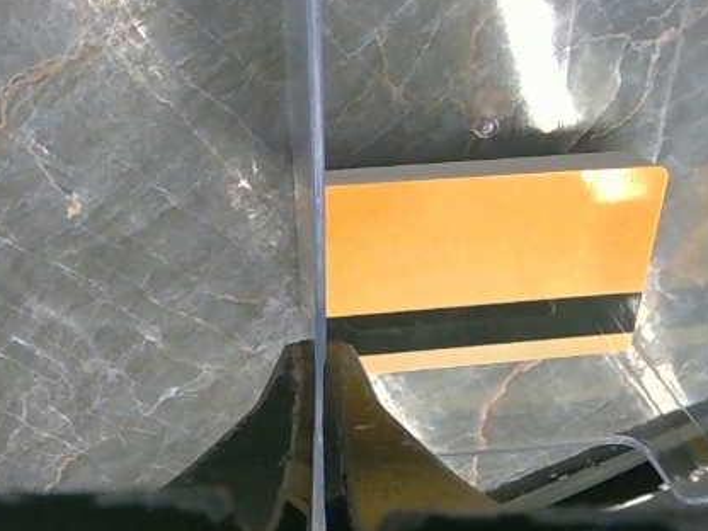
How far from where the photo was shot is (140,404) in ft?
0.716

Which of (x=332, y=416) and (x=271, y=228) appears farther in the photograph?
(x=271, y=228)

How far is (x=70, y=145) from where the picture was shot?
0.173 metres

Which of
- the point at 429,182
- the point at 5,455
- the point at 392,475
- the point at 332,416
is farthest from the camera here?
the point at 5,455

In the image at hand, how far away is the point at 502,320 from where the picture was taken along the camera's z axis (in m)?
0.196

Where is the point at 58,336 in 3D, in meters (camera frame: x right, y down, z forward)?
(-0.082, 0.020, 0.201)

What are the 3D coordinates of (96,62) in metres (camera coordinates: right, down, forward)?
(-0.058, -0.046, 0.164)

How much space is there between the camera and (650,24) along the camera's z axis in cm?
17.9

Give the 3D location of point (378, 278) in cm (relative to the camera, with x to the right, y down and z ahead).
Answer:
(0.6, 0.3, 18.2)

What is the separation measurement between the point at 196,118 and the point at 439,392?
0.377ft

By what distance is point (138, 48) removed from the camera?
164mm

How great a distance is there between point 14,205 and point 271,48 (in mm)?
74

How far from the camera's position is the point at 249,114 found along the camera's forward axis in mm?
176

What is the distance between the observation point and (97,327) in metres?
0.202

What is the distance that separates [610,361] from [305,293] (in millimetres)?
103

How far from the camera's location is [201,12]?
0.531ft

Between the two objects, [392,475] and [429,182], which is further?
[429,182]

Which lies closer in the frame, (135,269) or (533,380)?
(135,269)

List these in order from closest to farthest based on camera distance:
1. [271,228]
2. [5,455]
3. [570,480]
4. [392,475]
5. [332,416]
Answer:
1. [392,475]
2. [332,416]
3. [271,228]
4. [5,455]
5. [570,480]

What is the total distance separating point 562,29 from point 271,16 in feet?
0.226

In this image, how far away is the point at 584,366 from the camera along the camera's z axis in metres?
0.235

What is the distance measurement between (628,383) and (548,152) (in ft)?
0.302
